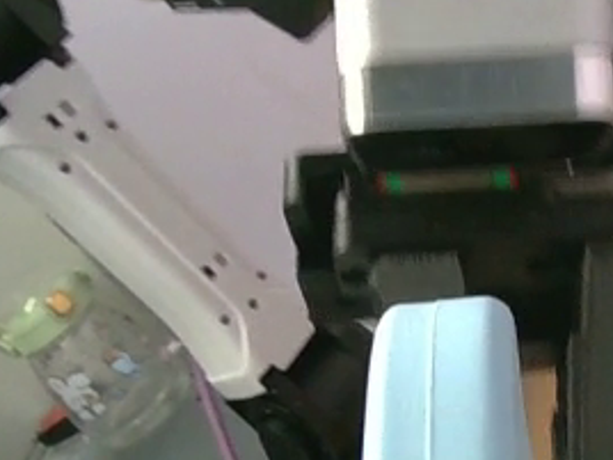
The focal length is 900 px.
[request] Depth estimate for the spot at (255, 24), please. [m]
[reply] 0.773 m
[request] Is it the spot at (261, 246) or the spot at (604, 46) that's closer to the camera?
[reply] the spot at (604, 46)
[request] Which is closer: the spot at (124, 30), the spot at (483, 1)?
[reply] the spot at (483, 1)
[request] How far from the camera would you say the spot at (140, 362) is in m?
[reply] 0.870 m
[request] Compute the depth of the spot at (282, 138) in camera coordinates. [m]
[reply] 0.817 m
[request] Give the 3D distance separating the spot at (255, 24) and the spot at (140, 362). [m]
[reply] 0.330 m
